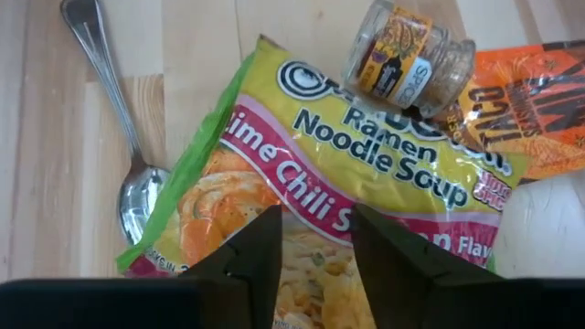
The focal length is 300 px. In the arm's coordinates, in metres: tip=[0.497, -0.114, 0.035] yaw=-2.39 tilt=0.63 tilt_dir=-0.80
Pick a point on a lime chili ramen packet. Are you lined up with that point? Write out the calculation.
Lime chili ramen packet: at (347, 184)
Spot straight below the gripper: (321, 219)
Error right in the image ≈ 0.009 m
Error up in the image ≈ 0.012 m
Image right, in the arm's axes = (cos(yaw), sin(yaw)) = (cos(-2.39), sin(-2.39)) = (-0.731, -0.683)
Image up, in the arm's axes = (-sin(yaw), cos(yaw)) = (0.683, -0.731)
Move = error right × image right + error up × image up = 0.009 × (-0.731, -0.683) + 0.012 × (0.683, -0.731) = (0.002, -0.015) m
New position = tip + move = (0.497, -0.114) + (0.002, -0.015) = (0.499, -0.129) m
Distance to move = √(0.002² + (-0.015)²) = 0.015 m
Lined up (within 0.02 m)? 0.015 < 0.02, so yes
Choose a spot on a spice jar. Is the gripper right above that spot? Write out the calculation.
Spice jar: at (409, 57)
Spot straight below the gripper: (321, 219)
Error right in the image ≈ 0.039 m
Error up in the image ≈ 0.069 m
Image right, in the arm's axes = (cos(yaw), sin(yaw)) = (cos(-2.39), sin(-2.39)) = (-0.731, -0.683)
Image up, in the arm's axes = (-sin(yaw), cos(yaw)) = (0.683, -0.731)
Move = error right × image right + error up × image up = 0.039 × (-0.731, -0.683) + 0.069 × (0.683, -0.731) = (0.019, -0.077) m
New position = tip + move = (0.497, -0.114) + (0.019, -0.077) = (0.516, -0.191) m
Distance to move = √(0.019² + (-0.077)²) = 0.079 m
Lined up (within 0.02 m)? 0.079 ≥ 0.02, so no
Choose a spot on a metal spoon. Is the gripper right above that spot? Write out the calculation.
Metal spoon: at (142, 197)
Spot straight below the gripper: (321, 219)
Error right in the image ≈ -0.085 m
Error up in the image ≈ 0.013 m
Image right, in the arm's axes = (cos(yaw), sin(yaw)) = (cos(-2.39), sin(-2.39)) = (-0.731, -0.683)
Image up, in the arm's axes = (-sin(yaw), cos(yaw)) = (0.683, -0.731)
Move = error right × image right + error up × image up = -0.085 × (-0.731, -0.683) + 0.013 × (0.683, -0.731) = (0.071, 0.049) m
New position = tip + move = (0.497, -0.114) + (0.071, 0.049) = (0.568, -0.065) m
Distance to move = √(0.071² + 0.049²) = 0.086 m
Lined up (within 0.02 m)? 0.086 ≥ 0.02, so no
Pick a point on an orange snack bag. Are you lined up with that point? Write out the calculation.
Orange snack bag: at (530, 110)
Spot straight below the gripper: (321, 219)
Error right in the image ≈ 0.111 m
Error up in the image ≈ 0.058 m
Image right, in the arm's axes = (cos(yaw), sin(yaw)) = (cos(-2.39), sin(-2.39)) = (-0.731, -0.683)
Image up, in the arm's axes = (-sin(yaw), cos(yaw)) = (0.683, -0.731)
Move = error right × image right + error up × image up = 0.111 × (-0.731, -0.683) + 0.058 × (0.683, -0.731) = (-0.042, -0.118) m
New position = tip + move = (0.497, -0.114) + (-0.042, -0.118) = (0.455, -0.232) m
Distance to move = √((-0.042)² + (-0.118)²) = 0.125 m
Lined up (within 0.02 m)? 0.125 ≥ 0.02, so no
